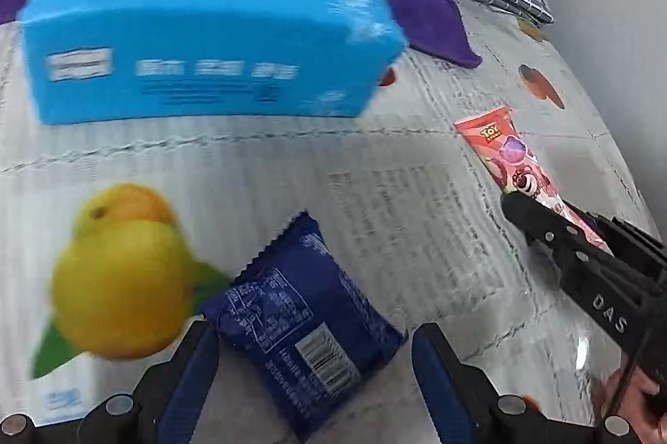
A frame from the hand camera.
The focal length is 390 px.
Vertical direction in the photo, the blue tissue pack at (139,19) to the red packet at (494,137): down.
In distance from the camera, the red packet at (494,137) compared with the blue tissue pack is farther.
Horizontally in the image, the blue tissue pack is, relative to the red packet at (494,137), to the left.
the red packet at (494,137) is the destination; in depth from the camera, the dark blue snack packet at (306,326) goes farther
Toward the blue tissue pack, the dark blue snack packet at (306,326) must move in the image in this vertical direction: up.
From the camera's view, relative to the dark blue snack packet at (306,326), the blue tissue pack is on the left.
